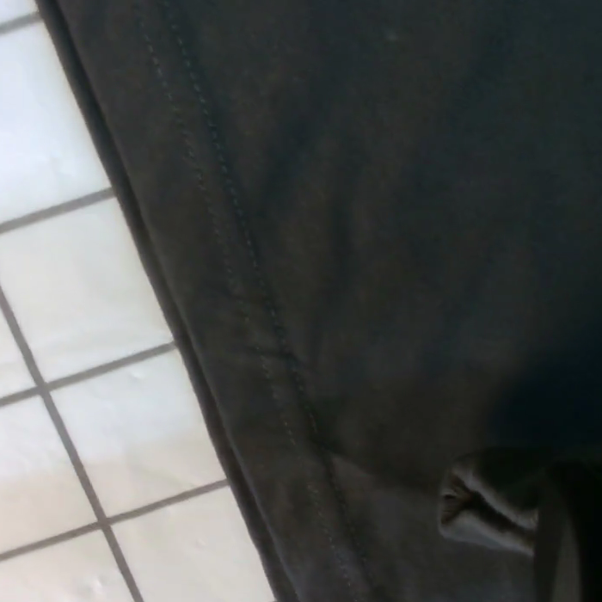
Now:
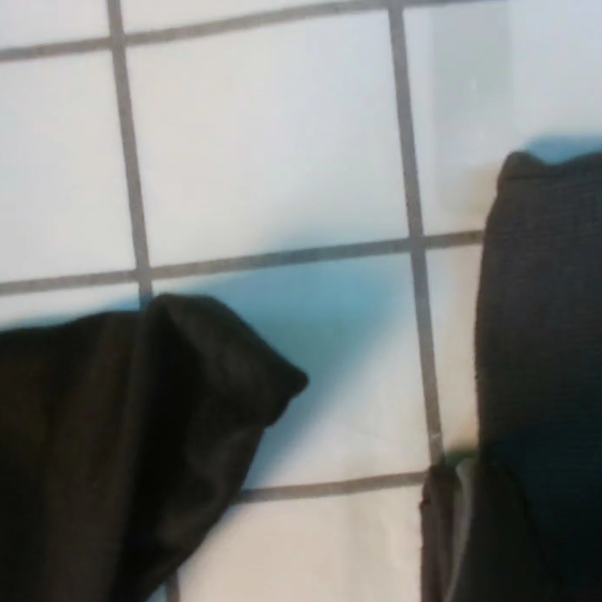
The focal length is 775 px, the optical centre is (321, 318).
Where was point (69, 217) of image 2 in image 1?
out of view
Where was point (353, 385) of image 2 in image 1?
out of view
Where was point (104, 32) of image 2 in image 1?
out of view
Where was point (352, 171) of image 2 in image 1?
out of view
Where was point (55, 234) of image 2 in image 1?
out of view
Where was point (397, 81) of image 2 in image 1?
out of view
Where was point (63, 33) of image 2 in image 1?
out of view
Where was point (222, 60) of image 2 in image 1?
out of view
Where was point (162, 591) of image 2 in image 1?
out of view
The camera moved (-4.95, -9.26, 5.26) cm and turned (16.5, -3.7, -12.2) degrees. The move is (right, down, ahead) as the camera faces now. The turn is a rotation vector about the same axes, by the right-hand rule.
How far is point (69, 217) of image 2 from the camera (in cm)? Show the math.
In image 1: out of view, so can't triangulate
Estimated depth: about 13.0 cm
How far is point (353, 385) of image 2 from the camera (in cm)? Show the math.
In image 1: out of view, so can't triangulate
Estimated depth: about 12.8 cm
